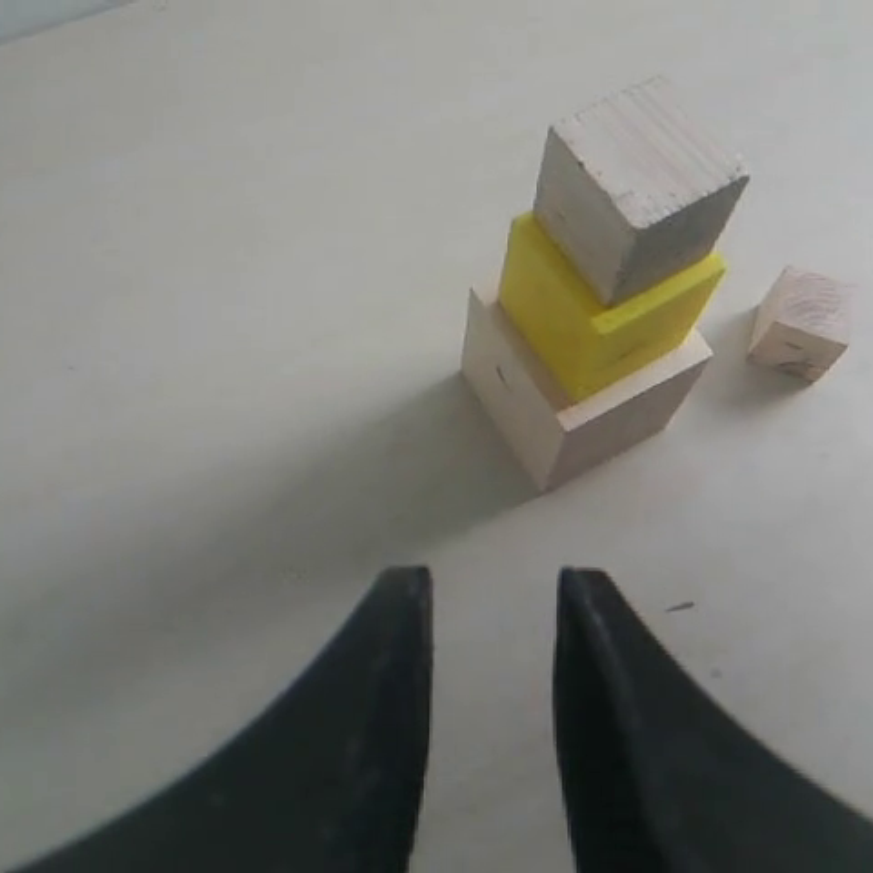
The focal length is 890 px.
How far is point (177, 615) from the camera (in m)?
0.401
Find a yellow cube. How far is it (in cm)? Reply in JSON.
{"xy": [590, 344], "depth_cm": 33.3}
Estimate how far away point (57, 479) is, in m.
0.425
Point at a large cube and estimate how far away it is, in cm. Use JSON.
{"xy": [637, 195], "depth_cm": 28.8}
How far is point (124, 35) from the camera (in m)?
0.559
